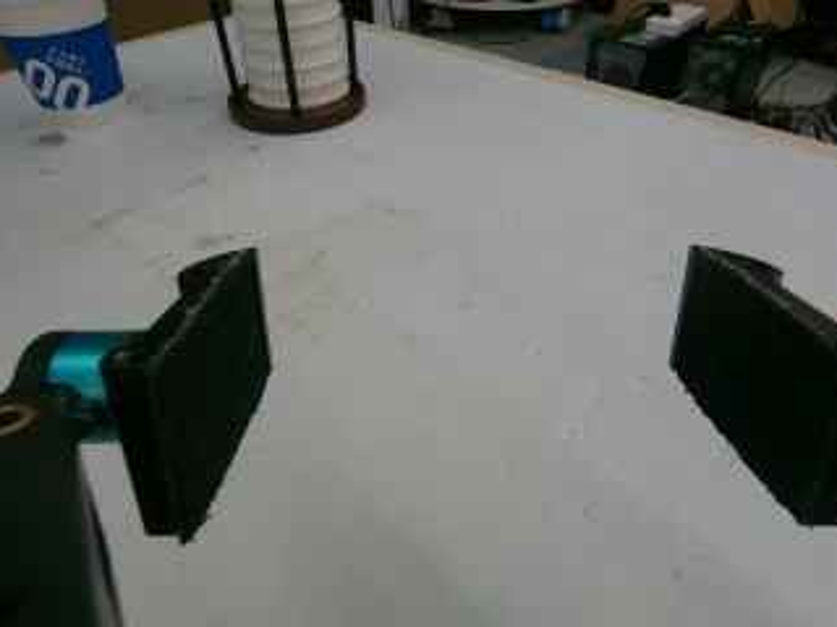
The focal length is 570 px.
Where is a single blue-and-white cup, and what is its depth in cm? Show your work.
Position in the image: (56, 61)
Edges: (16, 68), (112, 44)
Size in the image = sqrt((112 - 16)**2 + (68 - 44)**2) = 99 px
Actual size ~ 6.7 cm
Depth = focal length * actual size / size in the image = 570 * 6.7 / 99 = 38.6 cm
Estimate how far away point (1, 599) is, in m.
0.045
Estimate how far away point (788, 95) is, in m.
2.060
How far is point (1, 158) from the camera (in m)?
0.396
